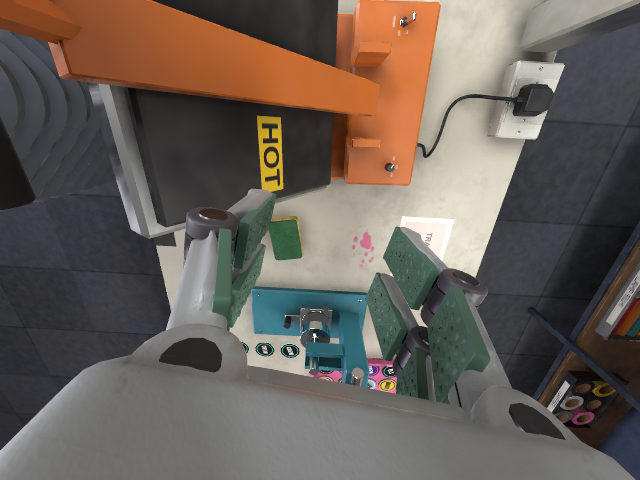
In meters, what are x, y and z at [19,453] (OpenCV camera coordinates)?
(-0.026, 0.019, 0.022)

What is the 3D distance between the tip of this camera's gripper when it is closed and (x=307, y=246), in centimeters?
47.4

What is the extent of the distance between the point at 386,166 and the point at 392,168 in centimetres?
1.2

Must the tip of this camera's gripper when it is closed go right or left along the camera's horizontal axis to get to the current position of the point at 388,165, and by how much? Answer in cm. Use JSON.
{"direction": "right", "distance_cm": 11.4}

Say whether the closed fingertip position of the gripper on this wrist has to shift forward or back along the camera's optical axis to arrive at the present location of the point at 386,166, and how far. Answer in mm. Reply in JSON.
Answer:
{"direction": "forward", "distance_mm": 304}

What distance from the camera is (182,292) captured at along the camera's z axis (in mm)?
55

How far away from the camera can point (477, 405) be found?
0.045 metres

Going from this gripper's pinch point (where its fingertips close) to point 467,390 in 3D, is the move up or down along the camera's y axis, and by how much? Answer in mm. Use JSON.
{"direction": "down", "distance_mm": 20}

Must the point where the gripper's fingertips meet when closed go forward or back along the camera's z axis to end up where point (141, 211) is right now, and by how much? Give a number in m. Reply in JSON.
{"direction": "forward", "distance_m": 0.052}

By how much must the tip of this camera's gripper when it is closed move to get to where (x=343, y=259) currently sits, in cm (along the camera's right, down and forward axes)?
(5.5, 3.6, 48.6)

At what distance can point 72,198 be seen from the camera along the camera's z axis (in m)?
1.389

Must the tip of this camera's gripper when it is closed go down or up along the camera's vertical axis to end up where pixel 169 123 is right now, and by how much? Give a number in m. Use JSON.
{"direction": "up", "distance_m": 0.091}

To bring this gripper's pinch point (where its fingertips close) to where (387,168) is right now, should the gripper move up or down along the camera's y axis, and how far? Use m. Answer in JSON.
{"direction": "up", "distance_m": 0.134}

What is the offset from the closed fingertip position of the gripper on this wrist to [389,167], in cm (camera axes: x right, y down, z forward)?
(11.6, -13.6, 29.7)

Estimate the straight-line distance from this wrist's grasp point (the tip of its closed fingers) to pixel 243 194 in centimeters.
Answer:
13.9

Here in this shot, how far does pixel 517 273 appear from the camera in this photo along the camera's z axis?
154.0cm

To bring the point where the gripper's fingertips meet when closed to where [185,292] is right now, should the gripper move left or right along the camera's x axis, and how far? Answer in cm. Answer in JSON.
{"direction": "left", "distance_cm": 3.2}

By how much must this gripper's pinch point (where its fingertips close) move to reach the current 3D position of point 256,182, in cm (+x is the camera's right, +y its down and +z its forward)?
(-6.4, -6.8, 11.3)
